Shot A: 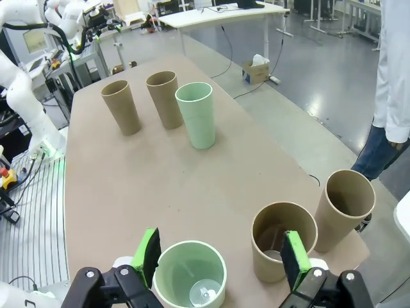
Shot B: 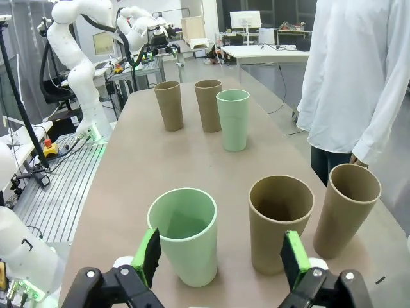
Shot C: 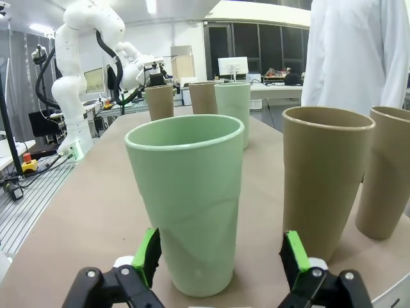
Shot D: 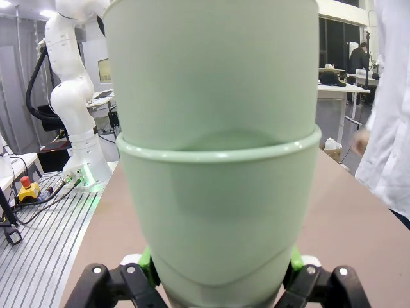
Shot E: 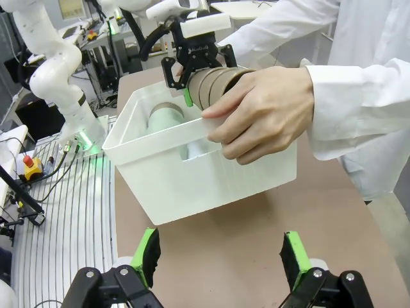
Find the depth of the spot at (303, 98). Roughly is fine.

approx. 23 cm

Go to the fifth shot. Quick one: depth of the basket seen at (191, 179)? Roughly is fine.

approx. 34 cm

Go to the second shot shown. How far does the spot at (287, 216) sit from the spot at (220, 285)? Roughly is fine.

approx. 16 cm

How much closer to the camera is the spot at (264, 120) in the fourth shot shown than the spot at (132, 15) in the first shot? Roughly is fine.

197 cm

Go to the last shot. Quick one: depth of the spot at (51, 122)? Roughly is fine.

approx. 193 cm

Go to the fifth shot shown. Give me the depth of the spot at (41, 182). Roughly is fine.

approx. 78 cm

